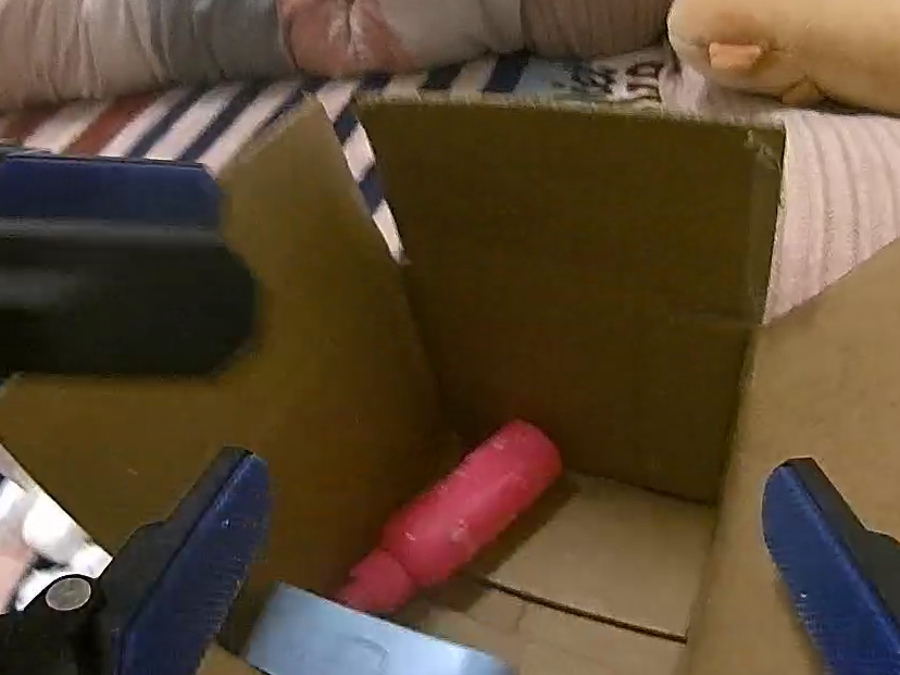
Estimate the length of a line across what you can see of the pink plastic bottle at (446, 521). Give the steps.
Physical size ~ 3.1 cm
Edges: (422, 494), (475, 555)
Size in pixels = sqrt((475 - 422)**2 + (555 - 494)**2) = 81 px
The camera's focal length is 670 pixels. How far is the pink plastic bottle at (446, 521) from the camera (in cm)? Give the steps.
Distance from the camera = focal length * physical size / size in pixels = 670 * 3.1 / 81 = 25.6 cm
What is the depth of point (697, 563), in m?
0.239
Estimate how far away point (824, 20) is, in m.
0.354
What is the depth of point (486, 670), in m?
0.149
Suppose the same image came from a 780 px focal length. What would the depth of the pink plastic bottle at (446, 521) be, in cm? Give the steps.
Distance from the camera = focal length * physical size / size in pixels = 780 * 3.1 / 81 = 29.9 cm
